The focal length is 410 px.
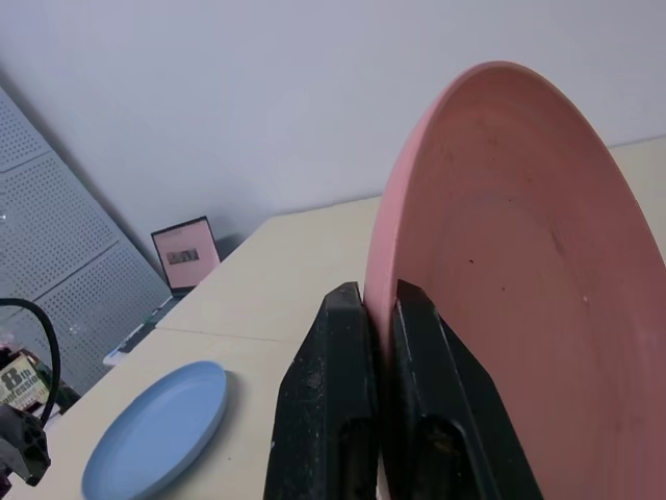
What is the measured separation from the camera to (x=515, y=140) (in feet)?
0.52

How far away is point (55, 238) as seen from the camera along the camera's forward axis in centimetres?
120.8

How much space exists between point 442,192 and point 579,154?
0.09m

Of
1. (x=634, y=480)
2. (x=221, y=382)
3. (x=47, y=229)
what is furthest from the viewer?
(x=47, y=229)

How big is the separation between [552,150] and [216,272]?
754mm

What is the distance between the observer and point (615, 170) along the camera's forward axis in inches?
7.17

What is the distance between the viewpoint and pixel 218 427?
0.44 meters

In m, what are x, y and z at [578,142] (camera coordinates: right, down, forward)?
(0.107, -0.046, 0.174)

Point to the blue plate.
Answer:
(156,443)

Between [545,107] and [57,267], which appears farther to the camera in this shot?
[57,267]

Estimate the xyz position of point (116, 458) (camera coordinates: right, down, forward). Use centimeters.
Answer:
(-24.5, 24.2, 47.0)

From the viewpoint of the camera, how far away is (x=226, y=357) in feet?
1.81

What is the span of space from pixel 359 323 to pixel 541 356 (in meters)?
0.11

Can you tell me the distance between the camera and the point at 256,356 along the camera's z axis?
0.52 m

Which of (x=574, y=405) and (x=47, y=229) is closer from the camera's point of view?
(x=574, y=405)

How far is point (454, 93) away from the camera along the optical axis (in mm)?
120

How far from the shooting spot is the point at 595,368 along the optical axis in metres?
0.17

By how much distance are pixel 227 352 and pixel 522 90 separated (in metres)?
0.51
